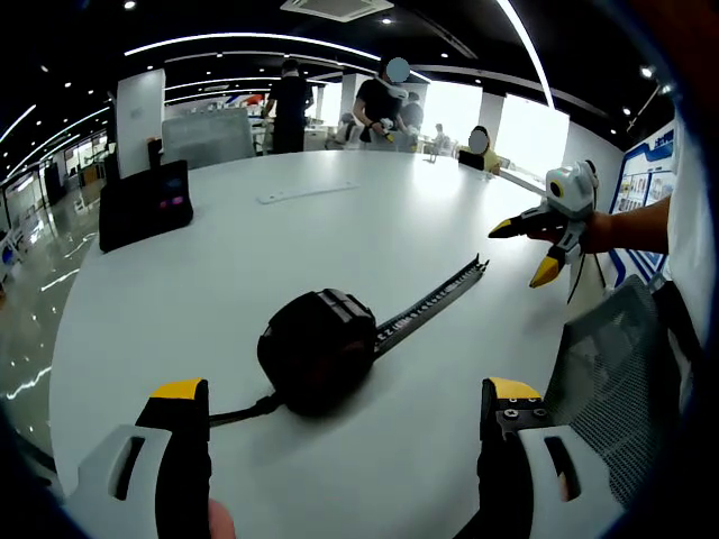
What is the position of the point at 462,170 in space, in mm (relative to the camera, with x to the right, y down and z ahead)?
(722, -681, 1353)

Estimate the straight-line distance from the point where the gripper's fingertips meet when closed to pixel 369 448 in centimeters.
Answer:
8.4

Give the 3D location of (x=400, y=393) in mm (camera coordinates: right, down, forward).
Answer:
(42, 107, 189)

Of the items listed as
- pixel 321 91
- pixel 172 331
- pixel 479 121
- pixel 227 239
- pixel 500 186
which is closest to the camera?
pixel 172 331

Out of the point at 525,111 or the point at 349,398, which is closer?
the point at 349,398

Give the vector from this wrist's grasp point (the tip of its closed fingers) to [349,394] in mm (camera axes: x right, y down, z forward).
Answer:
(-7, 46, 69)

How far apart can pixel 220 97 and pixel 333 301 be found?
23.339ft

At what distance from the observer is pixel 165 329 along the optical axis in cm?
20.1

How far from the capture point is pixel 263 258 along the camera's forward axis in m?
0.33

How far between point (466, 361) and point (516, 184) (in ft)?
6.12

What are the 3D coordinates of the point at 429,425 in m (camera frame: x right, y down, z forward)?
(0.065, 0.129, 0.164)

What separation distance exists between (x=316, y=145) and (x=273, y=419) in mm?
4596

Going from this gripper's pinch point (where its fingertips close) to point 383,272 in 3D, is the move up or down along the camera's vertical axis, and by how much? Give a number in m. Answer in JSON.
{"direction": "up", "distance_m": 0.059}

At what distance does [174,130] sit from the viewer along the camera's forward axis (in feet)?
2.37

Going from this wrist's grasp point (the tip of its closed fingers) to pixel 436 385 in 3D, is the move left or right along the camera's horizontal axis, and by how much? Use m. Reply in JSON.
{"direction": "right", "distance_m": 0.075}

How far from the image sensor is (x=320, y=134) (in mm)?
3907

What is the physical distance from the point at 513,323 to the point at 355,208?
391mm

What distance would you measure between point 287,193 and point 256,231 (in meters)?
0.21

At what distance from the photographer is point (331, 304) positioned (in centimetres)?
14.6

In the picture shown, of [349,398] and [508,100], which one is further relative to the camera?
[508,100]

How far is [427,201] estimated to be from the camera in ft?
2.06

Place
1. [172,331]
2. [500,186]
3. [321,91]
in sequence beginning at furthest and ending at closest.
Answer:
[321,91]
[500,186]
[172,331]

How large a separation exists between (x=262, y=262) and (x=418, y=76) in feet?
21.69

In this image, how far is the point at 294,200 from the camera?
519 mm

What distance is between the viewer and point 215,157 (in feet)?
3.07

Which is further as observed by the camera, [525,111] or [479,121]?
[479,121]

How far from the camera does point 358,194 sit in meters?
0.59
